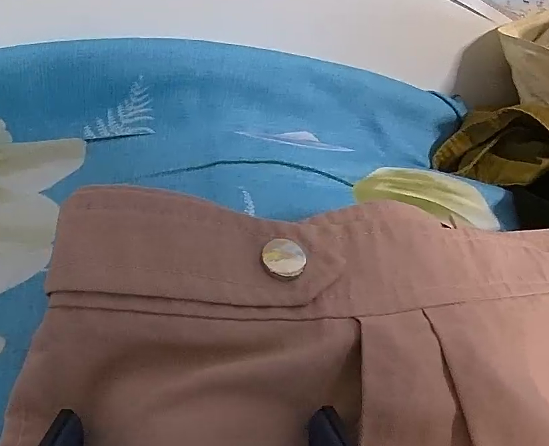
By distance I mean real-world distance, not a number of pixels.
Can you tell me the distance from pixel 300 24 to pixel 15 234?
244mm

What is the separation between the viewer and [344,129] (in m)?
0.319

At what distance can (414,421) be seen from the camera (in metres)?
0.118

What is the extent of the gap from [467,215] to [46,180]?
0.893 feet

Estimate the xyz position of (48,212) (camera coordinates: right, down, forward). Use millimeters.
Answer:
(-107, -8, 177)

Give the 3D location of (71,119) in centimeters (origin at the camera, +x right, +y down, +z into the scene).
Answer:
(-13.9, -8.0, 26.2)

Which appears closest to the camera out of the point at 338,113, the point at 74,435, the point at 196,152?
the point at 74,435

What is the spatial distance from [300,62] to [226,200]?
0.150 m

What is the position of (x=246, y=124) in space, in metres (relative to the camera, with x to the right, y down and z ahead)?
(-0.018, -0.071, 0.289)

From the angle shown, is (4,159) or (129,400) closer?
(129,400)

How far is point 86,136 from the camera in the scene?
267mm

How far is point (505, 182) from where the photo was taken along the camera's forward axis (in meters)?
0.314

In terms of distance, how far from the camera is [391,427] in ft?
0.377

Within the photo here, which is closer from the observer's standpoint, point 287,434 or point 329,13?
point 287,434

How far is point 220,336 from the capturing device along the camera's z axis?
11.9 centimetres

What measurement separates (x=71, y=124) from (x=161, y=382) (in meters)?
0.225

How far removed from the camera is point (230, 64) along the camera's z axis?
284mm

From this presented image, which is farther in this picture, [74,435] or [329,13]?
[329,13]

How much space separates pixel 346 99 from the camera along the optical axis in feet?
1.040

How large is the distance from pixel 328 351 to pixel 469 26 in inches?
13.07

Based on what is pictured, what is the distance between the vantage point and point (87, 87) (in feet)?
0.842

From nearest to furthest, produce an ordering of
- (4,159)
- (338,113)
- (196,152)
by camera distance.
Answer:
(4,159), (196,152), (338,113)

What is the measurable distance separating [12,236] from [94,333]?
0.294 feet
